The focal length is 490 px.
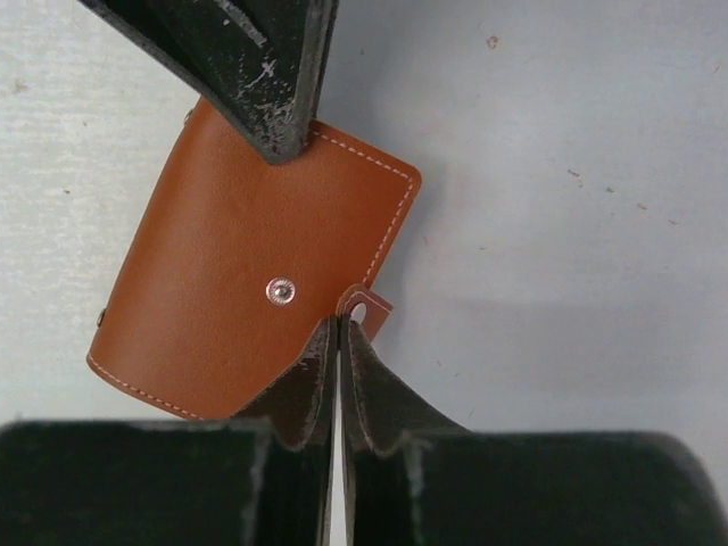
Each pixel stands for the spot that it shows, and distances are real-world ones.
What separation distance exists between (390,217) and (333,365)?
0.061m

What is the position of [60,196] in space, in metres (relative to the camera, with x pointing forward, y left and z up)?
(0.165, 0.105, 0.027)

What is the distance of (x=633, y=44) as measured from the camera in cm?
18.1

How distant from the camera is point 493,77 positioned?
177mm

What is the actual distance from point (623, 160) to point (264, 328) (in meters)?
0.147

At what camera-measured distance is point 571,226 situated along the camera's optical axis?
0.191 metres

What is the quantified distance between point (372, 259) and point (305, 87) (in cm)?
5.6

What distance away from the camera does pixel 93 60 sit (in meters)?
0.158

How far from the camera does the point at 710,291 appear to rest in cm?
20.4

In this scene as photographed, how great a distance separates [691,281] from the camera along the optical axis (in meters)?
0.202

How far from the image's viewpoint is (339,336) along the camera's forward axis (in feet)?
0.432

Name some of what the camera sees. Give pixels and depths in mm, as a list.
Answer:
- small snap strap [363,307]: 154 mm

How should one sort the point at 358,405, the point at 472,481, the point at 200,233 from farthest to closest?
the point at 200,233 > the point at 358,405 > the point at 472,481

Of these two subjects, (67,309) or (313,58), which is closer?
(313,58)

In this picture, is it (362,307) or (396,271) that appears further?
(396,271)

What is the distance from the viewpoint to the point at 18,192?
163 mm

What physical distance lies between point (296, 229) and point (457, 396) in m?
0.099

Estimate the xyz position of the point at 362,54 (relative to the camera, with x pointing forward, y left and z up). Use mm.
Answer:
(169, 1, 76)
